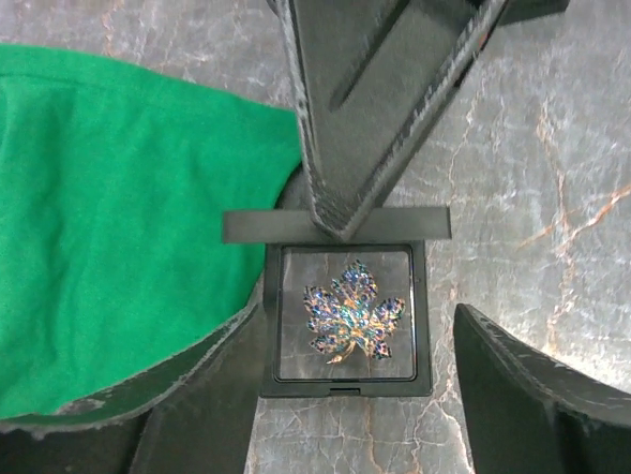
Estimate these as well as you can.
| the green garment at [66, 215] separation from fingertips (centimeters) | 19 |
